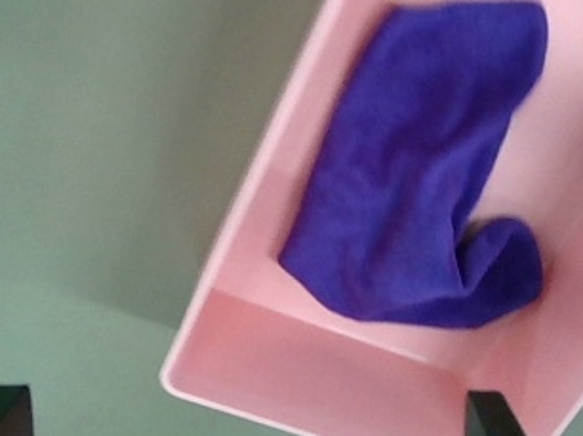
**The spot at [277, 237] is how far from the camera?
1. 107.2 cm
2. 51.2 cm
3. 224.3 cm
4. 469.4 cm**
2.

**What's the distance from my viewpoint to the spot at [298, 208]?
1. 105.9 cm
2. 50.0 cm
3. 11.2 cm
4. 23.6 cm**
2.

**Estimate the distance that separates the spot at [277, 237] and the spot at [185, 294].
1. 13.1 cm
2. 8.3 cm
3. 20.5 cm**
2.

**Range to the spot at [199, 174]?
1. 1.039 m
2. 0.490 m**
2.

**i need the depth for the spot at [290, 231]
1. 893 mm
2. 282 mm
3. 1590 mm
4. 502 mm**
4.

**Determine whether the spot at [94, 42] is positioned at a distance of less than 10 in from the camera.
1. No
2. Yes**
1.

